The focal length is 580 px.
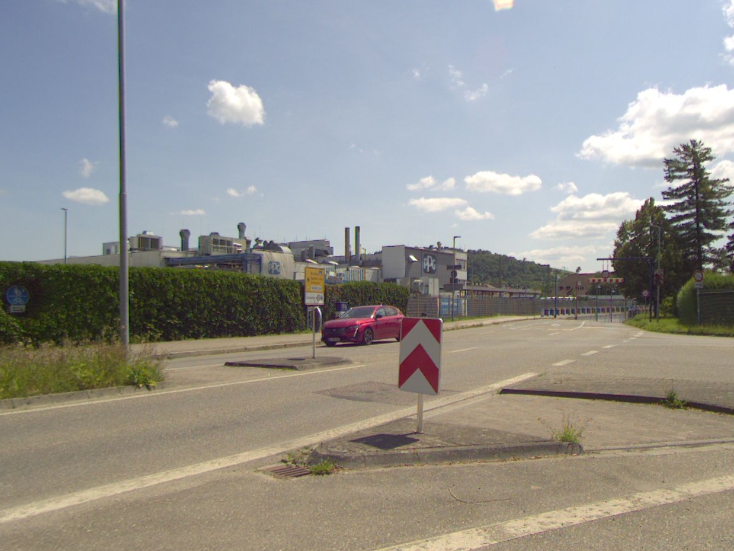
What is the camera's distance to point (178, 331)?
69.4ft

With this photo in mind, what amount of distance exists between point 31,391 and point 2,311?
10048mm

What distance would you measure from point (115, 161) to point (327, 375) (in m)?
5.19

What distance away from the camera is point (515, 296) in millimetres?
72038

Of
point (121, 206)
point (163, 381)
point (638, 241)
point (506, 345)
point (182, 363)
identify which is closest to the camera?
point (163, 381)

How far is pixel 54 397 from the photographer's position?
26.6 ft

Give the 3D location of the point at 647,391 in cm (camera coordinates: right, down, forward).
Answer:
(400, 159, 820)

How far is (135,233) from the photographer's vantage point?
68.2 m

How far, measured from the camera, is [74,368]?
886 centimetres

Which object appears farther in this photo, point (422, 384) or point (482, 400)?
point (482, 400)

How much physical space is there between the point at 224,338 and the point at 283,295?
18.7 feet

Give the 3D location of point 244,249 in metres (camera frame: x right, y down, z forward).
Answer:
(-11.61, -2.33, 55.70)

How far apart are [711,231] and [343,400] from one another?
6775 centimetres

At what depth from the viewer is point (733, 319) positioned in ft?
92.7

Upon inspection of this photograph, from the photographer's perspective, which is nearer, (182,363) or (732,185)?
(182,363)

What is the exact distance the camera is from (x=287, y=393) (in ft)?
28.3

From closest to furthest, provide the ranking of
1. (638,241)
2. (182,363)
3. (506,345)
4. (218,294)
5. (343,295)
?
(182,363) → (506,345) → (218,294) → (343,295) → (638,241)

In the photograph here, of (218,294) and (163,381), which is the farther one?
(218,294)

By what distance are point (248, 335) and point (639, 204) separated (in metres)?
55.3

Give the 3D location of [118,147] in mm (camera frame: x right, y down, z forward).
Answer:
(-4286, -2119, 10232)

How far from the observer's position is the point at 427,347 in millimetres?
5998

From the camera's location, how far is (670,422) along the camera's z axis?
22.3ft

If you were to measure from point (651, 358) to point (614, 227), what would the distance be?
2189 inches
